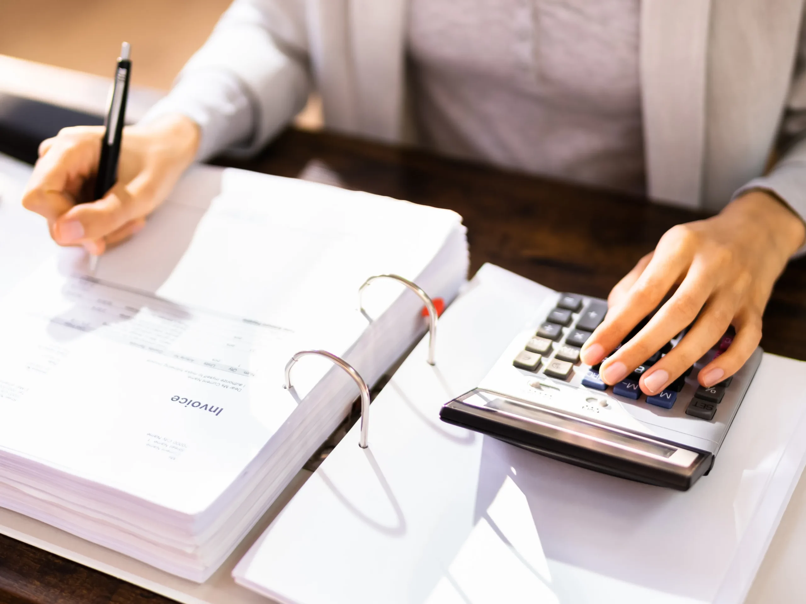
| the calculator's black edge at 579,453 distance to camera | 50.9 cm |
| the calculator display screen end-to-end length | 10.0 cm |
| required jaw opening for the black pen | 1.0 cm |
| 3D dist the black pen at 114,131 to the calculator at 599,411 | 34.4 cm |
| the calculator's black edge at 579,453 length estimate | 12.1 cm |
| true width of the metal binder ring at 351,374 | 4.5 cm |
